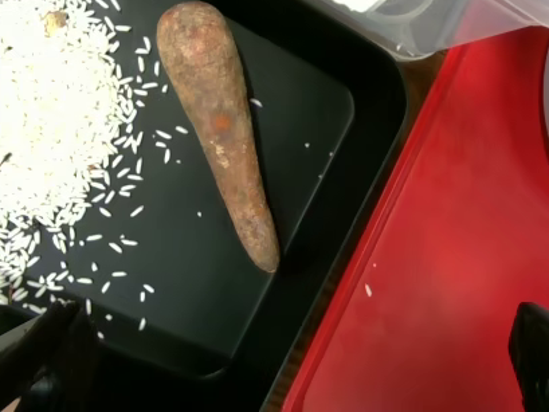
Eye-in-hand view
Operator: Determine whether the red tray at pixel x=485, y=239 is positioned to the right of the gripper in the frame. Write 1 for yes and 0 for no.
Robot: 1
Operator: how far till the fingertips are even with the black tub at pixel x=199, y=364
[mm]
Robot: 79 millimeters.
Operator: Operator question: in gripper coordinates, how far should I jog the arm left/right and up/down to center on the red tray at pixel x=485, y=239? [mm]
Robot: 104 millimeters right, then 70 millimeters down.
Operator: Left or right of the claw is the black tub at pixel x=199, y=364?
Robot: Left.
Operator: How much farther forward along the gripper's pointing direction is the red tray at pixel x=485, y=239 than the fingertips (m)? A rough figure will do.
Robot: 0.13 meters.
